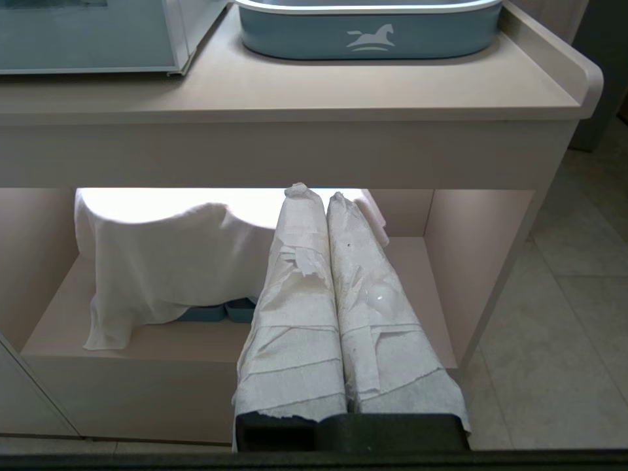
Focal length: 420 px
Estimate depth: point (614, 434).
110.0 centimetres or so.

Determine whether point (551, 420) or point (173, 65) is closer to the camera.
Point (173, 65) is nearer the lens.

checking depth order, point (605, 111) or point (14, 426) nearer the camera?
Point (14, 426) is closer.

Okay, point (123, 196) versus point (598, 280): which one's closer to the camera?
Should be point (123, 196).

